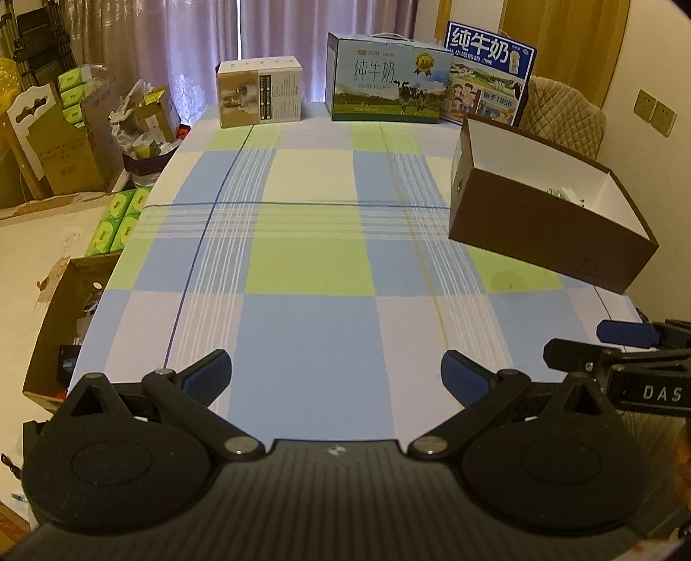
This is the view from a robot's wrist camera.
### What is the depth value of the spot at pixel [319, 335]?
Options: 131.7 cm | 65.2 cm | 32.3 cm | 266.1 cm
32.3 cm

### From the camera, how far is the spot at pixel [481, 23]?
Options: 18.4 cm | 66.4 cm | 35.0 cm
66.4 cm

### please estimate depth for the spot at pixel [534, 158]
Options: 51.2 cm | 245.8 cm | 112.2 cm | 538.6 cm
51.2 cm

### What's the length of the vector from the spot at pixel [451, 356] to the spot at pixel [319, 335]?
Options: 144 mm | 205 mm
205 mm

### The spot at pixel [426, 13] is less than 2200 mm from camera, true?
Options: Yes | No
Yes

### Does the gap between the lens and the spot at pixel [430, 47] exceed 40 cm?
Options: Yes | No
Yes

